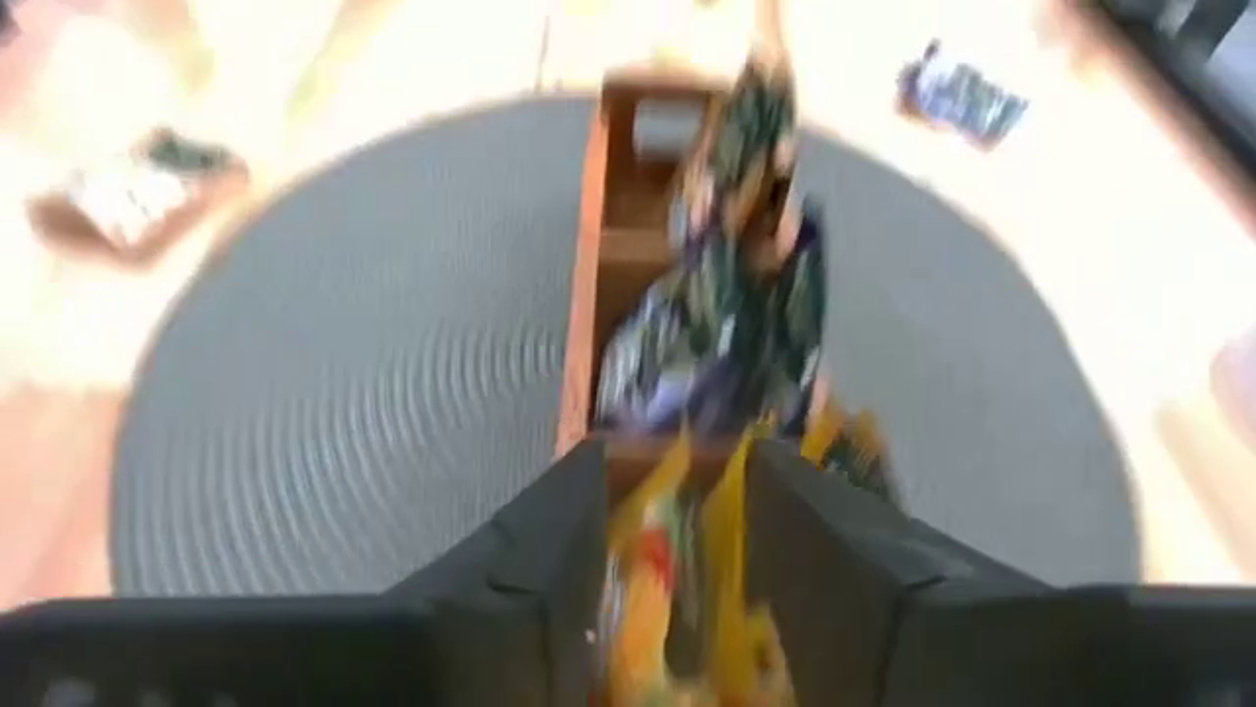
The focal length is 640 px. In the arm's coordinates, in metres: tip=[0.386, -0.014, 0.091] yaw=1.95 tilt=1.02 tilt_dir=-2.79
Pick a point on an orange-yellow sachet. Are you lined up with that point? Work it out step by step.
Orange-yellow sachet: pixel (650, 611)
Where the gripper would land, going straight down: (655, 570)
Gap right in the image: about -0.001 m
Gap up in the image: about -0.008 m
Image right, in the arm's axes = (cos(yaw), sin(yaw)) = (cos(1.95), sin(1.95)) = (-0.370, 0.929)
Image up, in the arm's axes = (-sin(yaw), cos(yaw)) = (-0.929, -0.370)
Move = gap right * image right + gap up * image up = -0.001 * (-0.370, 0.929) + (-0.008) * (-0.929, -0.370) = (0.008, 0.002) m
Target = tip + move = (0.386, -0.014) + (0.008, 0.002) = (0.394, -0.012) m
Length of the move = sqrt(0.008^2 + 0.002^2) = 0.008 m
Lined up (within 0.02 m)? 0.008 < 0.02, so yes
